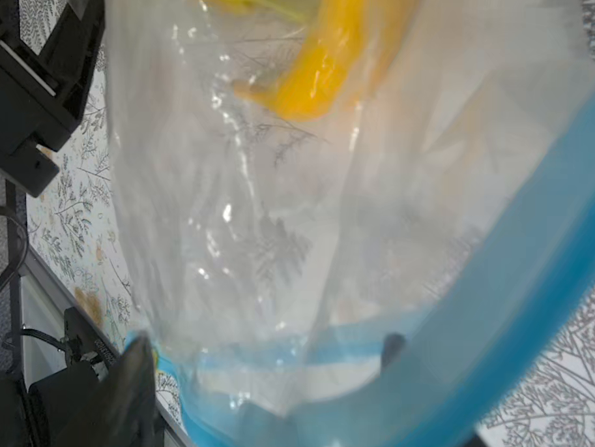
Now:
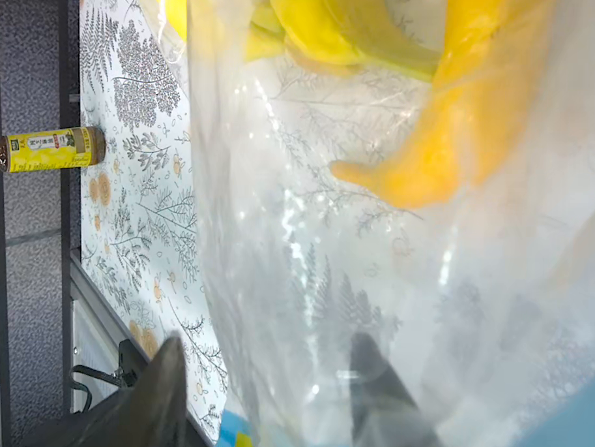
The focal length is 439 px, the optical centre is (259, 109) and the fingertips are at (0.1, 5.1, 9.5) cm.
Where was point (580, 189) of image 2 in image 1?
[453, 91]
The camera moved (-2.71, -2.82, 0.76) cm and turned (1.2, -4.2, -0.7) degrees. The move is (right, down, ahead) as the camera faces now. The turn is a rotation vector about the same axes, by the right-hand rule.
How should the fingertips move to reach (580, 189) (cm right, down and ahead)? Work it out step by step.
Same point in image 1: (453, 91)
Lens distortion: small
Without the rotation = (453, 91) rotated by (-1.2, 4.2, 0.7) degrees = (493, 102)
Disparity in x = 493 - 580 = -87 px
Pixels from centre = 493 - 259 = 234 px
Depth = (focal length * move right - pixels from centre * move ahead) / disparity = (439 * (-2.71) - 234 * 0.76) / (-87) = (-1189.69 - 177.84) / (-87) = -1367.53 / (-87) = 15.7 cm
Right of the camera: about 11.5 cm
Down from the camera: about 2.7 cm
From the fingertips = (right, down, depth) - fingertips = (11.5, 2.7, 15.7) - (0.1, 5.1, 9.5) = (11.4, -2.4, 6.2) cm
Between the fingers? no
